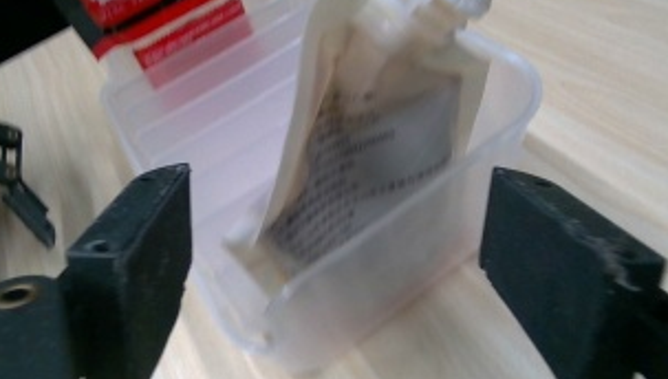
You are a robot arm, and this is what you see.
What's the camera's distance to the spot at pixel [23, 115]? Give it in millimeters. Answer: 385mm
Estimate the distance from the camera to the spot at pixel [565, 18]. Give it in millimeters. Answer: 329mm
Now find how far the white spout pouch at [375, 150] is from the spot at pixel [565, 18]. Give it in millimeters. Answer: 250mm
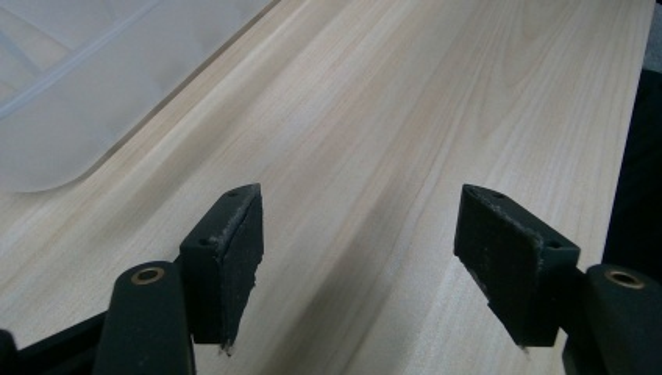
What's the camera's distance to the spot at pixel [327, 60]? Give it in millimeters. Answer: 172mm
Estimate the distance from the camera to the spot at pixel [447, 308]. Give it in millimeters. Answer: 129mm
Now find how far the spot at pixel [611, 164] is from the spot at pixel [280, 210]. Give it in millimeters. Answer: 165mm
